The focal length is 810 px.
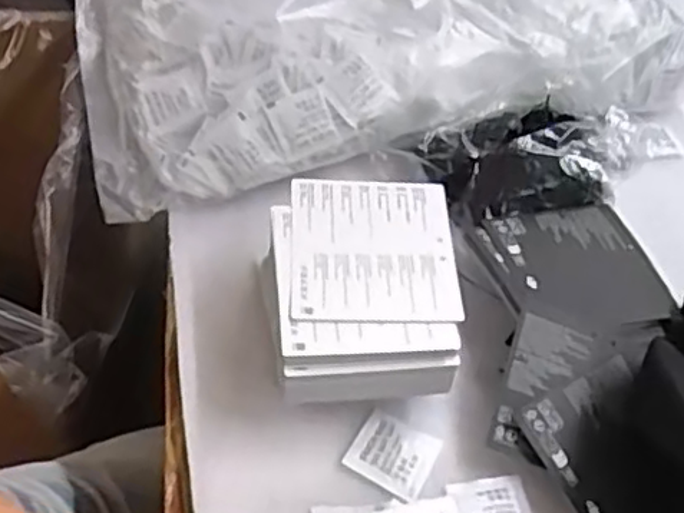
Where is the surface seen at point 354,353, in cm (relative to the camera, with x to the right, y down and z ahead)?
(0.7, 4.9, 41.1)

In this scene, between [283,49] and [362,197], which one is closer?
[362,197]

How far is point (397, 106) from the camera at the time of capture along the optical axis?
1.829 feet

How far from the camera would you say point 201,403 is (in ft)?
1.496

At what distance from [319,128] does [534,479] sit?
26.3cm

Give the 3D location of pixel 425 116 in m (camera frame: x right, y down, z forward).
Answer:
(0.060, -0.100, 0.581)

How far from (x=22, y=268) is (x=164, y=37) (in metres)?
0.590

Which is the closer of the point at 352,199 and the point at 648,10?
the point at 352,199

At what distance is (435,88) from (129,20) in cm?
22.8

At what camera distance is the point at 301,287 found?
0.434m

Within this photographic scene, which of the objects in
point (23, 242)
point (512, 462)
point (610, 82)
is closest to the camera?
point (512, 462)

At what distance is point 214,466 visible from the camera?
425 millimetres

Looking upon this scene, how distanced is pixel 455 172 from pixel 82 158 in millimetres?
430

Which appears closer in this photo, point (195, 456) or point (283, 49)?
point (195, 456)

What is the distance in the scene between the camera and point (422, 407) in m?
0.455

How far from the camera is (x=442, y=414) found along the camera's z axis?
1.488ft

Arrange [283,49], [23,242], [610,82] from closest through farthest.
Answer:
[283,49] < [610,82] < [23,242]

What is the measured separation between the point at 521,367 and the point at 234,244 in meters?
0.196

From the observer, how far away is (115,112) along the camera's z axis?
0.571 meters

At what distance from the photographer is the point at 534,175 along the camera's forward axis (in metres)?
0.539

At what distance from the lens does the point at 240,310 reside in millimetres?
500

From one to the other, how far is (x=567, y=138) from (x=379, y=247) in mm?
174

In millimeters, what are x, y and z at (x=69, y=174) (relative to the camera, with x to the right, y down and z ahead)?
(-268, -81, 802)
